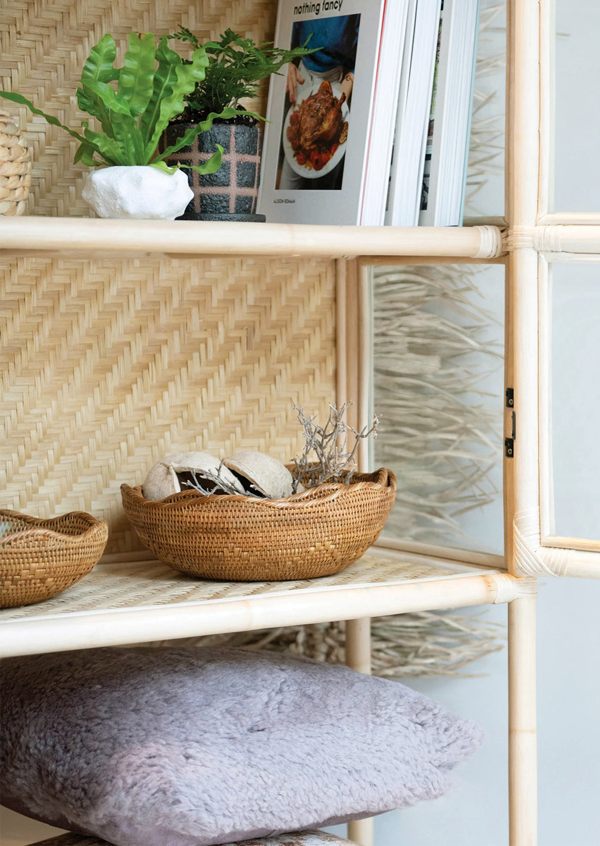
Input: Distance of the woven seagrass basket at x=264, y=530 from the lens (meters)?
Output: 1.619 meters.
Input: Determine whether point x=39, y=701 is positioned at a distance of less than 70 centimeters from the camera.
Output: No.
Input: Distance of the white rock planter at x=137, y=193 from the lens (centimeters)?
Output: 157.0 centimeters.
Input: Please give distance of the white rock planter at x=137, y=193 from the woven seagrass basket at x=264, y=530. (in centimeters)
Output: 38.1 centimeters.
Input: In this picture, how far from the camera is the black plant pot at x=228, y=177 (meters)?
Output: 1.668 meters.
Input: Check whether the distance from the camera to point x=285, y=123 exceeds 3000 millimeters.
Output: No.
